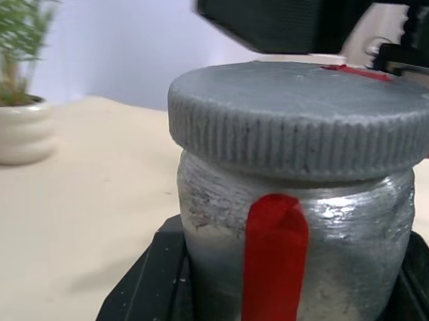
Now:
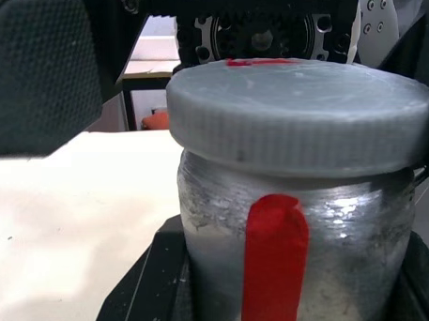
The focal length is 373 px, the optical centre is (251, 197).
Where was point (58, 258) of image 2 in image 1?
hidden
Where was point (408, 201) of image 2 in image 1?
on the gripper
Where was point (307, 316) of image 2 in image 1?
moved
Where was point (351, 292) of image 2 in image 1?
on the gripper
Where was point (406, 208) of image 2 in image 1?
on the gripper
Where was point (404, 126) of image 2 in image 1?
moved
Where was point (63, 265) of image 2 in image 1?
hidden
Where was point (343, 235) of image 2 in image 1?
moved
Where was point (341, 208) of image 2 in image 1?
moved
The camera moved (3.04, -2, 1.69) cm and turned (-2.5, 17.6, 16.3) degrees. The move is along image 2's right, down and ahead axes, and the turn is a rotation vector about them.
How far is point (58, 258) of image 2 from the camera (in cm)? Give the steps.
Match in image 1: hidden, so can't triangulate
Depth by eye: about 35.8 cm
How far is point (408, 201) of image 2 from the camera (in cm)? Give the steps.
Match in image 1: it moves with the camera, so can't triangulate
Depth by eye: about 6.5 cm
